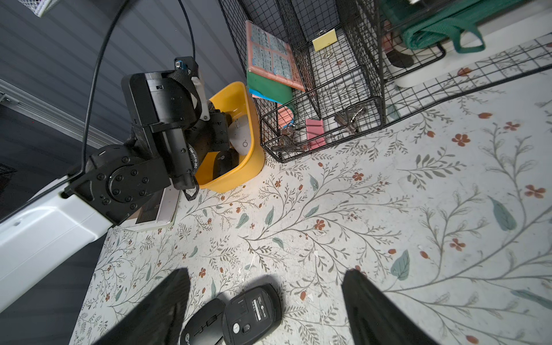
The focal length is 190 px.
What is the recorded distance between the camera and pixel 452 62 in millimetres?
264

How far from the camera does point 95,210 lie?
0.606 feet

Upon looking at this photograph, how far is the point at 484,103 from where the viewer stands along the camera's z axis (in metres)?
0.258

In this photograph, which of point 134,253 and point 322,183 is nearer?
point 322,183

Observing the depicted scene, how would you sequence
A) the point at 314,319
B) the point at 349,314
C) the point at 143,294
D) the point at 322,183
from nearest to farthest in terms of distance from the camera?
the point at 349,314 < the point at 314,319 < the point at 322,183 < the point at 143,294

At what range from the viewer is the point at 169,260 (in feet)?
1.437

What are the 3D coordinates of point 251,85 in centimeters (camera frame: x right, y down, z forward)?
(-2.8, -13.4, 33.3)

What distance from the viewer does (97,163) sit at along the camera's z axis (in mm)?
202

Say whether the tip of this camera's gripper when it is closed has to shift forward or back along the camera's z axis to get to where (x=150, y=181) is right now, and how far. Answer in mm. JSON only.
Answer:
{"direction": "forward", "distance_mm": 114}

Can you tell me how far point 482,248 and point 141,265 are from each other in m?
0.626

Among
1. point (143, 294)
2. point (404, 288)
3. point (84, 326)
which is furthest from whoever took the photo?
point (84, 326)

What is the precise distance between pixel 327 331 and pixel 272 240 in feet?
0.441

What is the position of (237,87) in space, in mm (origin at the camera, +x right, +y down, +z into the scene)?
(-74, -186, 475)

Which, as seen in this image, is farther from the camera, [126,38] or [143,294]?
[126,38]

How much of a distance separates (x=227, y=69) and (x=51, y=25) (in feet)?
1.285

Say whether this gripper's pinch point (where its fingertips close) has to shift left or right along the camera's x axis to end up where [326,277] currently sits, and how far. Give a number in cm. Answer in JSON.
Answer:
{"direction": "right", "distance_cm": 8.1}

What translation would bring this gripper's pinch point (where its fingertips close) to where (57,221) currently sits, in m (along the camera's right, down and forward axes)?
(-0.185, -0.008, 0.074)

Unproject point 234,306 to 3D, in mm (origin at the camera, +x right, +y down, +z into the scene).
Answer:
(-49, 189, 285)

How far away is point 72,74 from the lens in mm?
528

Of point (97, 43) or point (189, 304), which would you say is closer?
point (189, 304)

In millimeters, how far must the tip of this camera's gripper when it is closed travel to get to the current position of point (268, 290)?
216

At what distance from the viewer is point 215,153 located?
1.637 ft

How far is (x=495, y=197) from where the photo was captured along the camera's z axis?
8.52 inches

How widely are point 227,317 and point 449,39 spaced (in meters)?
0.439

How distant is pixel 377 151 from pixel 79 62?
0.733 metres

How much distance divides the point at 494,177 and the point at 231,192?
15.77 inches

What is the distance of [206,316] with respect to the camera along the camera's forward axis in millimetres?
310
